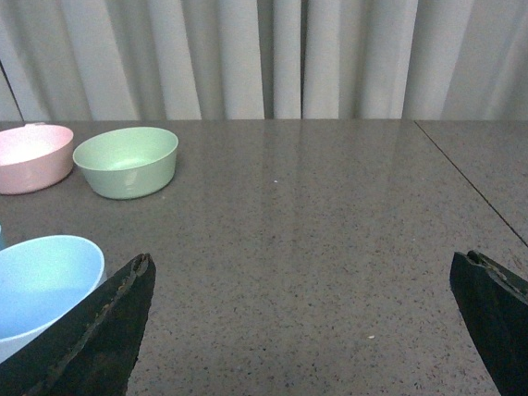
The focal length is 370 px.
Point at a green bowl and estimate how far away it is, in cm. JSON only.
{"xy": [116, 176], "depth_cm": 38.1}
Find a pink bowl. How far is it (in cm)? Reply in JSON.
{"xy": [6, 169], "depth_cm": 39.4}
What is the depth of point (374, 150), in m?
0.524
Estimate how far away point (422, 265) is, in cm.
31.8
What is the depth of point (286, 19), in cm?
54.8
